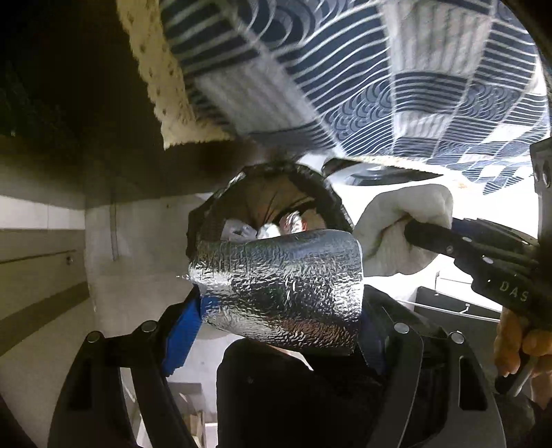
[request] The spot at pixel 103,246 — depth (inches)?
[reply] ~25.0in.
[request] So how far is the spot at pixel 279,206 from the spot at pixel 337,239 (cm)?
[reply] ~27.3cm.
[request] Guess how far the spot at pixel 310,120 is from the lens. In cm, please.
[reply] ~14.8cm.
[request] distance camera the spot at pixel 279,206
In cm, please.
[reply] ~36.7cm.
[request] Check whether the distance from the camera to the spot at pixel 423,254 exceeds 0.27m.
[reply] No.
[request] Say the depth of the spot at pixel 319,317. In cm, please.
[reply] ~8.8cm.
